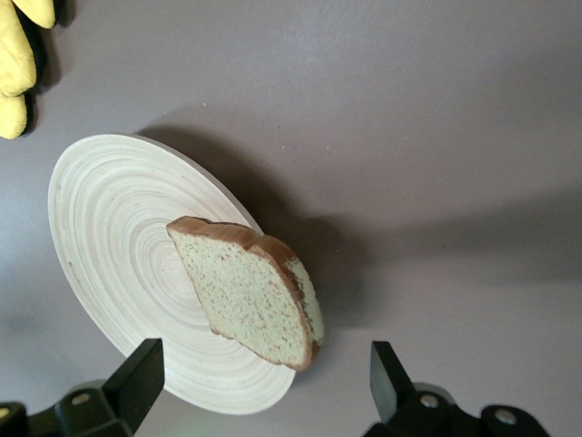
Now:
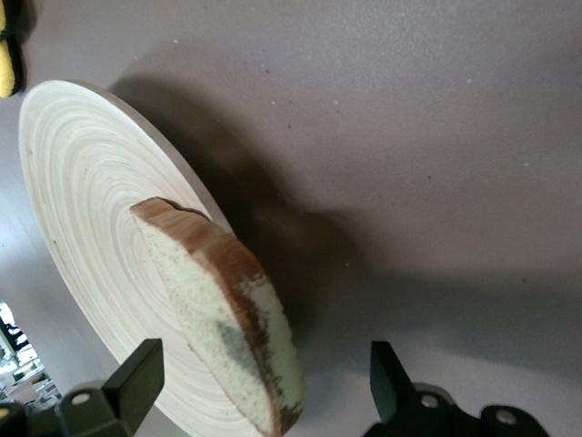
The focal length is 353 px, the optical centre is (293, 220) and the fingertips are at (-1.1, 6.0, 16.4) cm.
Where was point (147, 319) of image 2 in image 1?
[161, 319]
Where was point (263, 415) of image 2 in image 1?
[297, 351]
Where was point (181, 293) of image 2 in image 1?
[220, 284]
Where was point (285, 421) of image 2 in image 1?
[314, 350]
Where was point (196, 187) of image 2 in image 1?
[236, 205]
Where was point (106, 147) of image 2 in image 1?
[140, 181]
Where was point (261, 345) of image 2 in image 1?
[301, 299]
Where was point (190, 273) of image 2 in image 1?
[241, 264]
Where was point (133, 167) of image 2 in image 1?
[165, 195]
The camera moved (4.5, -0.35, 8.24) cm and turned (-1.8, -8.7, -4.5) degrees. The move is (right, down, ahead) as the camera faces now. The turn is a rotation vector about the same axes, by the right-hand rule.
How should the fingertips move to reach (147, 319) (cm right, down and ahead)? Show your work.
Match in image 1: (161, 319)
Lens distortion: small
Without the rotation = (161, 319) rotated by (1.8, 8.7, 4.5) degrees = (214, 295)
Disparity in x = 214 - 147 = 67 px
Pixels from centre = 214 - 293 = -79 px
Depth = (focal length * move right - pixels from centre * move ahead) / disparity = (353 * 4.5 - (-79) * 8.24) / 67 = (1588.5 - (-650.96)) / 67 = 2239.46 / 67 = 33.4 cm
Right of the camera = (x - centre x) * depth / focal length = (147 - 293) * 33.4 / 353 = -13.8 cm
Down from the camera = (y - centre y) * depth / focal length = (319 - 220) * 33.4 / 353 = 9.4 cm
Offset = (right, down, depth) - fingertips = (-13.8, 9.4, 33.4) - (-1.1, 6.0, 16.4) = (-12.7, 3.4, 17.0) cm
Between the fingers? no
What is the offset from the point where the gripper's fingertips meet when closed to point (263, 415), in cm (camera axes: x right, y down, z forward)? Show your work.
Match in image 1: (297, 351)
Lens distortion: small
Without the rotation = (297, 351) rotated by (1.8, 8.7, 4.5) degrees = (341, 342)
Disparity in x = 341 - 263 = 78 px
Pixels from centre = 341 - 293 = 48 px
Depth = (focal length * move right - pixels from centre * move ahead) / disparity = (353 * 4.5 - 48 * 8.24) / 78 = (1588.5 - 395.52) / 78 = 1192.98 / 78 = 15.3 cm
Right of the camera = (x - centre x) * depth / focal length = (263 - 293) * 15.3 / 353 = -1.3 cm
Down from the camera = (y - centre y) * depth / focal length = (415 - 220) * 15.3 / 353 = 8.5 cm
Offset = (right, down, depth) - fingertips = (-1.3, 8.5, 15.3) - (-1.1, 6.0, 16.4) = (-0.2, 2.5, -1.1) cm
Between the fingers? no
